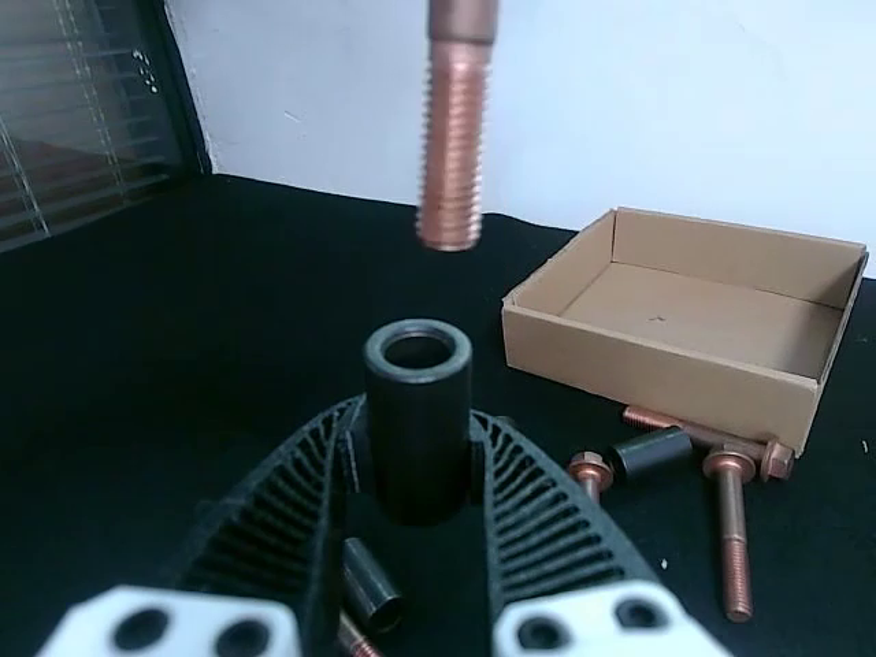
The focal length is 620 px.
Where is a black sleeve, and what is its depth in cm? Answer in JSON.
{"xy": [418, 411], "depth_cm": 10.4}
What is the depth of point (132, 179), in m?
0.680
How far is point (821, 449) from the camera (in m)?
0.279
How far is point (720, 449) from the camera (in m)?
0.262
